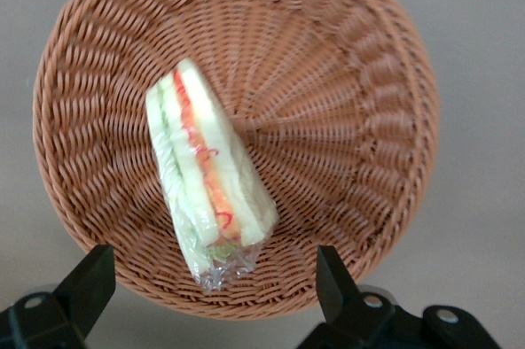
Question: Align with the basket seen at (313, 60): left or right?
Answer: Right.

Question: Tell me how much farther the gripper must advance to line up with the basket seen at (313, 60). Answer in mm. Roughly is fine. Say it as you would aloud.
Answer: One hundred twenty-nine millimetres.

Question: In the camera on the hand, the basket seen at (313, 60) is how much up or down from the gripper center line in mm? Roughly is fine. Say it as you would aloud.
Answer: Ninety-seven millimetres up.

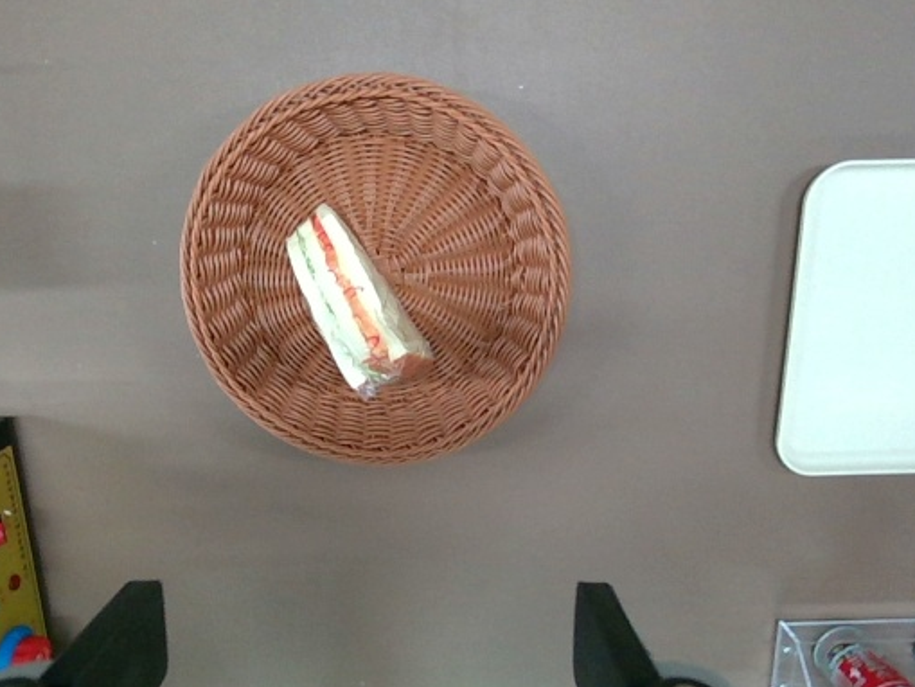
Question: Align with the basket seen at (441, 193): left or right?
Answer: Right.

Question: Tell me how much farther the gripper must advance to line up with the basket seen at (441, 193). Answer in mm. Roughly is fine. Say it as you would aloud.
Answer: Four hundred eight millimetres.

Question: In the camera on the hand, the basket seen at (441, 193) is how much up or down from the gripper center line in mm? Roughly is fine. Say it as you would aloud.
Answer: One hundred twenty-four millimetres up.

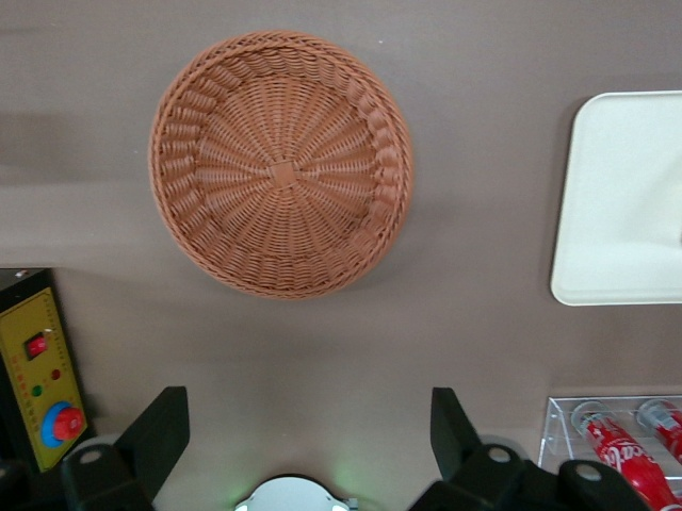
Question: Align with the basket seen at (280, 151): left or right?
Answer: Left.

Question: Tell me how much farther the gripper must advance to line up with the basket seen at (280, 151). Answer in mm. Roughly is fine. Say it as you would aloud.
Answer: Three hundred fifty millimetres.

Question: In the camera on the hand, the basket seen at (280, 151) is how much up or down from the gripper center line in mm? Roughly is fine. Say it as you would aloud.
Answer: One hundred twenty-five millimetres up.

